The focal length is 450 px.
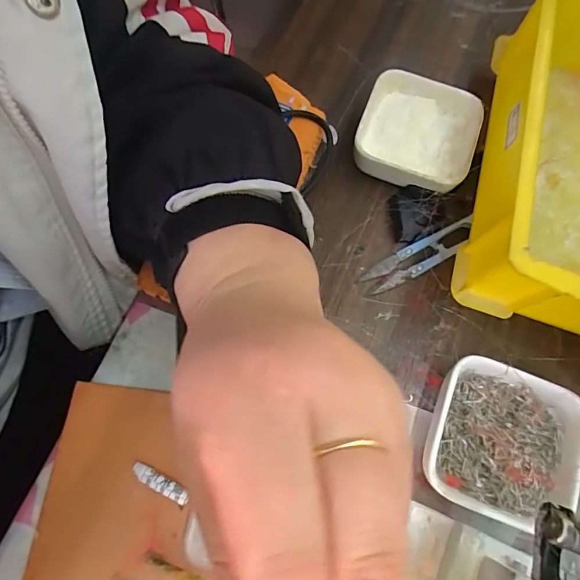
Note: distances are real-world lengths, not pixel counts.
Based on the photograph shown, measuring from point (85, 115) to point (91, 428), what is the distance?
0.176 meters

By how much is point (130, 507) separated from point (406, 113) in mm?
319

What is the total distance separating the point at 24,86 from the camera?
18.7cm

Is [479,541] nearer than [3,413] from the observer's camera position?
Yes

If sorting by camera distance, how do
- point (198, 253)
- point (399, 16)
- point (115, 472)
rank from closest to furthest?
point (198, 253)
point (115, 472)
point (399, 16)

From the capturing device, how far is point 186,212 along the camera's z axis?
0.210 m

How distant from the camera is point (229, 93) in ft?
0.788

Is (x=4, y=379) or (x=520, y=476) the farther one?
(x=4, y=379)

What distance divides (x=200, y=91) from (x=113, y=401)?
0.188 metres

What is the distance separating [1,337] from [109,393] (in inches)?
3.83

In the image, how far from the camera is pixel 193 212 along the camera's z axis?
21.0 cm

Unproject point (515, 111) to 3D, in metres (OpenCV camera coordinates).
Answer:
(0.149, -0.118, 0.286)

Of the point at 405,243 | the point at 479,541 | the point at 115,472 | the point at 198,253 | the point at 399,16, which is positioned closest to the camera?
the point at 198,253

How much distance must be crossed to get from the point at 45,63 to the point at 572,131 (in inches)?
13.81

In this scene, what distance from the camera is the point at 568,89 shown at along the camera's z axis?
1.128ft

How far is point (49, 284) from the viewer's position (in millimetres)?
252

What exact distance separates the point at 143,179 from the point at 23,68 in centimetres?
6.3

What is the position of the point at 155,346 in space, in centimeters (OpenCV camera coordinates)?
(-8.6, 3.5, 29.1)

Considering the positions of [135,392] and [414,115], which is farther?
[414,115]

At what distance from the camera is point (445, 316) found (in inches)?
11.84

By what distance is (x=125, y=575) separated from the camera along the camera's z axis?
0.249 meters

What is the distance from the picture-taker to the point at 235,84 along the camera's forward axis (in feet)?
0.811

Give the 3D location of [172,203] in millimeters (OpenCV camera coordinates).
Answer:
(-54, -41, 209)
